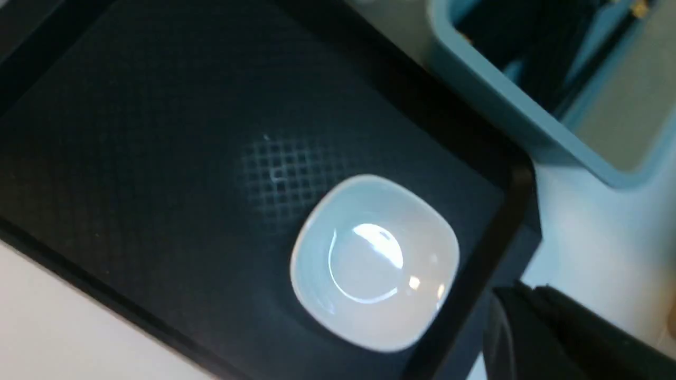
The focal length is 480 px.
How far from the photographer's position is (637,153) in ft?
1.28

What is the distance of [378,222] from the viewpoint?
0.40 meters

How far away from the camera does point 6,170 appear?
34.5 centimetres

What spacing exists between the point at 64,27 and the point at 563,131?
0.39 meters

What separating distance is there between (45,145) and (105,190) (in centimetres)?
5.3

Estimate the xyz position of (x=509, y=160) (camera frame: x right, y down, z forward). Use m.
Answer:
(0.152, -0.036, 0.450)

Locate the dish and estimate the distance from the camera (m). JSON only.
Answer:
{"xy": [375, 264], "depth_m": 0.403}

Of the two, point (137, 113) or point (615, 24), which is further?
point (615, 24)

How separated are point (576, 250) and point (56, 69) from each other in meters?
0.48

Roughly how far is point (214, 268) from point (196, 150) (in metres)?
0.09

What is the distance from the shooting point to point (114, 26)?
1.232 ft

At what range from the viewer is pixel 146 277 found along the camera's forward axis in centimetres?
36.0

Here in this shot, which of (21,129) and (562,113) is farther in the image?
(562,113)

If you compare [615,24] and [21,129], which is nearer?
[21,129]

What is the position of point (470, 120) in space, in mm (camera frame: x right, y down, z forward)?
(113, -72, 444)

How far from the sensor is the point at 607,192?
0.49m

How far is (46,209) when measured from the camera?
349mm

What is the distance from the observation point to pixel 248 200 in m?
0.39
